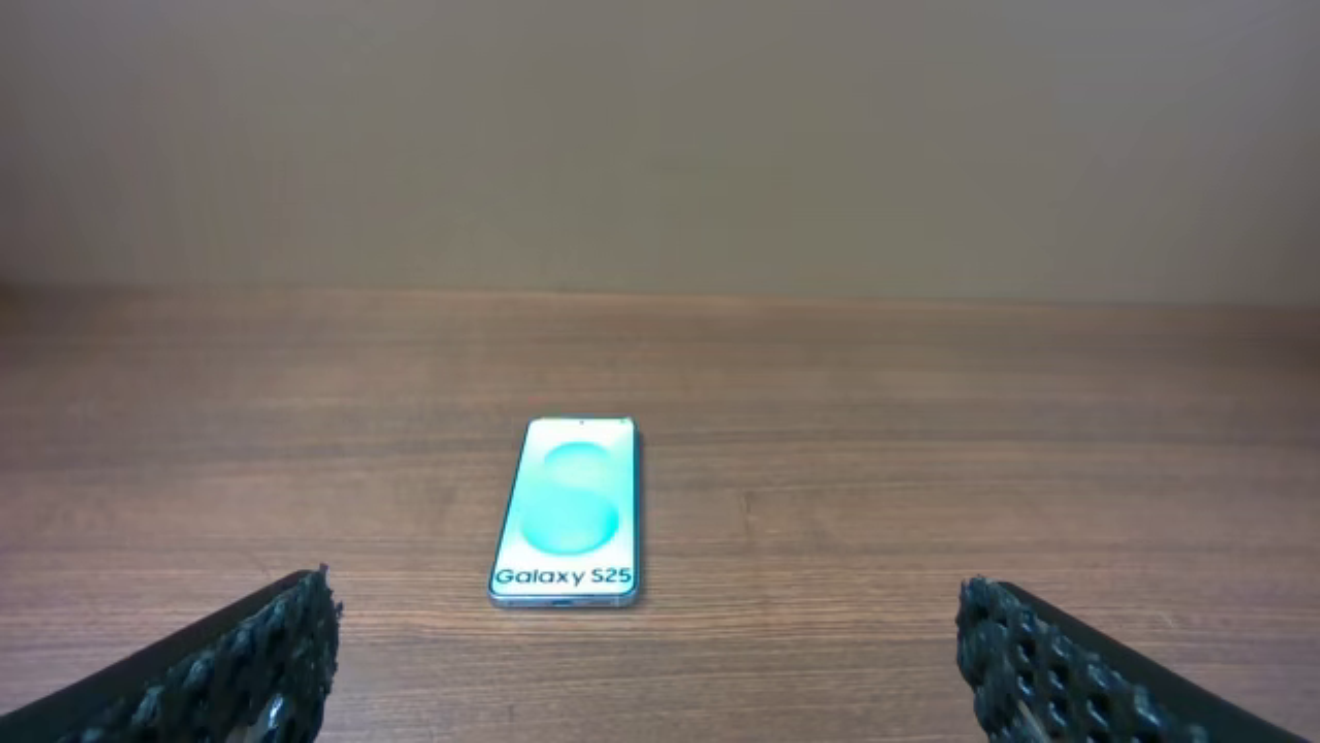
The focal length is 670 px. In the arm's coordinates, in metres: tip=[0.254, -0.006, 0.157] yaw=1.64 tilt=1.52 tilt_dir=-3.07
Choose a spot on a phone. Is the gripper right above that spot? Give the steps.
Phone: at (570, 535)
Spot straight below the gripper: below the picture
Gap right in the picture ~ -0.040 m
Gap up in the picture ~ 0.187 m
Picture right, in the arm's axes = (cos(yaw), sin(yaw)) = (cos(1.64), sin(1.64)) = (-0.069, 0.998)
Picture up, in the arm's axes = (-sin(yaw), cos(yaw)) = (-0.998, -0.069)
Move = gap right * picture right + gap up * picture up = -0.040 * (-0.069, 0.998) + 0.187 * (-0.998, -0.069) = (-0.184, -0.053) m
New position = tip + move = (0.254, -0.006) + (-0.184, -0.053) = (0.070, -0.059) m
Length of the move = sqrt((-0.184)**2 + (-0.053)**2) = 0.191 m
Lined up (within 0.02 m)? 0.191 >= 0.02, so no
